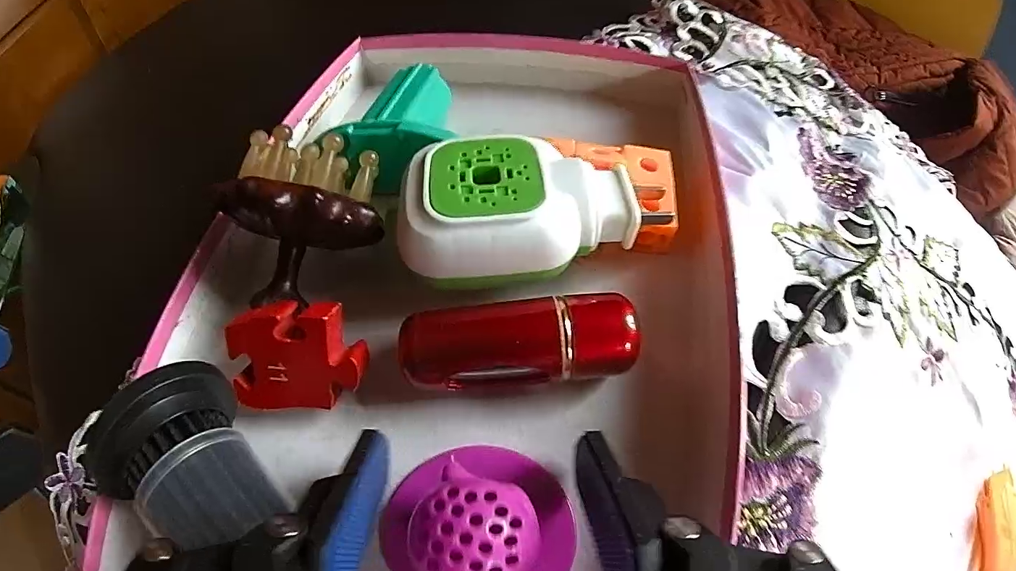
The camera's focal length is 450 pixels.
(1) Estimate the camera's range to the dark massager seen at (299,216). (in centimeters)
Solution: It's about 12.5 centimeters away.
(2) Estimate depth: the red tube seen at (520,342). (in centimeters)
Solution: About 12.7 centimeters from the camera.
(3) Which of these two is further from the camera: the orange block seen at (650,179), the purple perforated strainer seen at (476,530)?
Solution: The orange block is the more distant one.
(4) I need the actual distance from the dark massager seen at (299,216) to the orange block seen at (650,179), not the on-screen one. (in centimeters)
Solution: About 12.6 centimeters apart.
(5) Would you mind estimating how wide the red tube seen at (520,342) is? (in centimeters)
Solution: Probably around 2.5 centimeters.
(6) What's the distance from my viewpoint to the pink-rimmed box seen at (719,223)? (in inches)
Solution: Looks like 5.5 inches.
